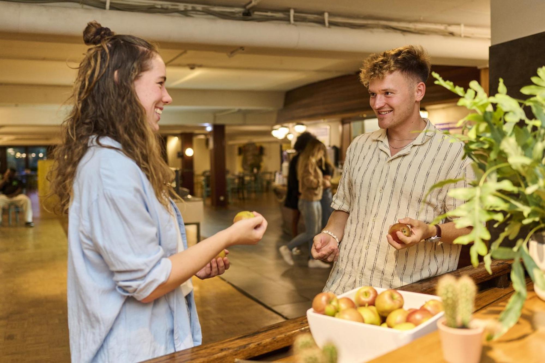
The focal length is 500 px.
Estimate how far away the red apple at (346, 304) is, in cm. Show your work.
Opposite edges: (338, 305), (354, 302)
Physical size ≈ 4.3 cm
Size in the image = √((354 − 338)² + (305 − 302)²) = 16 px
Depth = focal length × physical size / size in the image = 500 × 4.3 / 16 = 134.4 cm
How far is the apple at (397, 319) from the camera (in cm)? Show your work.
Opposite edges: (385, 322), (408, 312)
Physical size ≈ 6.4 cm
Size in the image = √((408 − 385)² + (322 − 312)²) = 25 px
Depth = focal length × physical size / size in the image = 500 × 6.4 / 25 = 128.0 cm
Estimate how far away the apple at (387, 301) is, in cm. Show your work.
Opposite edges: (376, 309), (401, 294)
Physical size ≈ 7.7 cm
Size in the image = √((401 − 376)² + (309 − 294)²) = 29 px
Depth = focal length × physical size / size in the image = 500 × 7.7 / 29 = 132.8 cm
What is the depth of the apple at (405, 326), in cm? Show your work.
Opposite edges: (393, 326), (415, 326)
Physical size ≈ 5.5 cm
Size in the image = 415 − 393 = 22 px
Depth = focal length × physical size / size in the image = 500 × 5.5 / 22 = 125.0 cm
